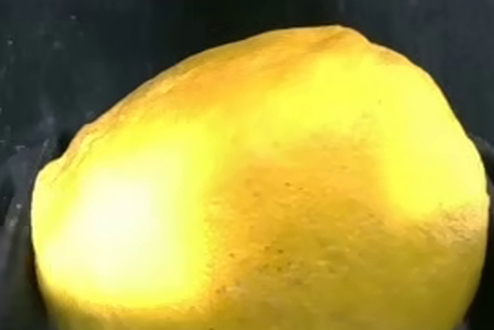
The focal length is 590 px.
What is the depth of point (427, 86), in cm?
8.7
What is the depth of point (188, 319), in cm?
7.7
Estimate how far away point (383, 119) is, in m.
0.08
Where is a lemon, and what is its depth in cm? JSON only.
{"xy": [259, 214], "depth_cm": 7.5}
